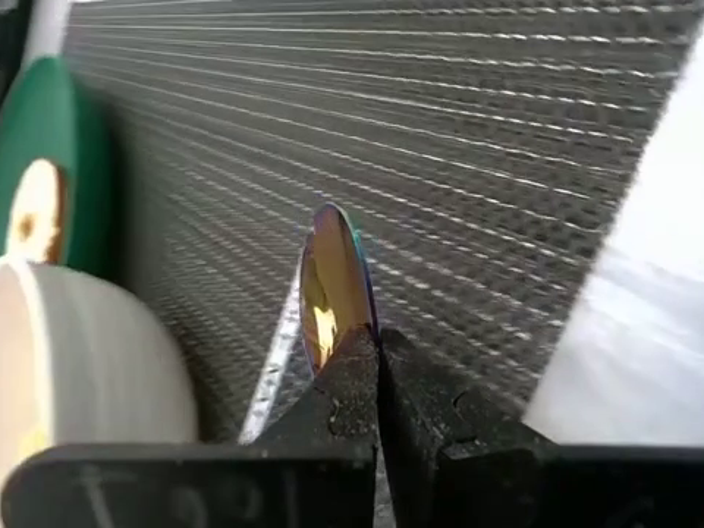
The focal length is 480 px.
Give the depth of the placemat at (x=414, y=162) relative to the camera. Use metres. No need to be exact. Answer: 0.16 metres
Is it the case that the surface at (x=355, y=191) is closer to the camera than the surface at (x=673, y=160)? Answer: no
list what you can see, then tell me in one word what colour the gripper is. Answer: black
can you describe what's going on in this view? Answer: a dark gripper is pointing down at a grey woven mat with pale stripes, with a shiny iridescent metal piece at its tips. a pale rounded bowl or cup sits on the left, near a green item with something light brown by it. there's a bright white surface off to the right.
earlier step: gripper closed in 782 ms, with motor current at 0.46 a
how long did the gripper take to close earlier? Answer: it took 782 ms to close.
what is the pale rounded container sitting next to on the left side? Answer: a green object
